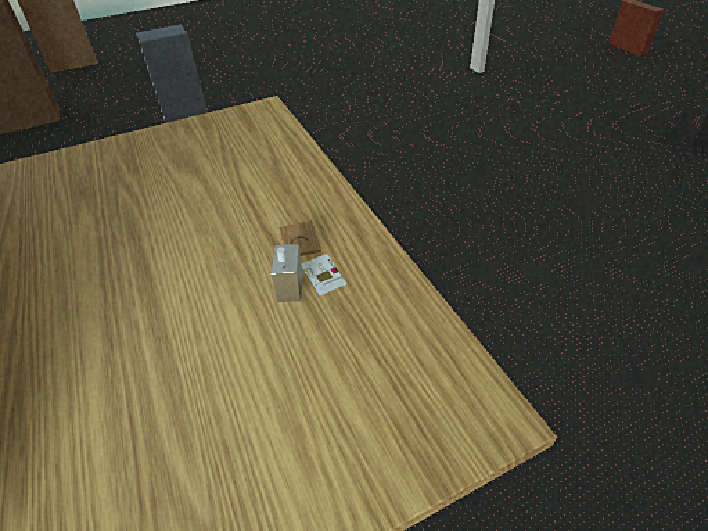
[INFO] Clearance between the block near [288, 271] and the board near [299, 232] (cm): 3.7
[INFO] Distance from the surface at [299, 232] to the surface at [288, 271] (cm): 17.5
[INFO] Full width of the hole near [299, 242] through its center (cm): 3.3
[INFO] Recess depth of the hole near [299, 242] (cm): 0.5
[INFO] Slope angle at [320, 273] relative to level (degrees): 0
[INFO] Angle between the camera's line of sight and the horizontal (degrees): 46
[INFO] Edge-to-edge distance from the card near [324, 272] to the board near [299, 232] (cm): 1.1
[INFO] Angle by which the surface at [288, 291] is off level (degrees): 90
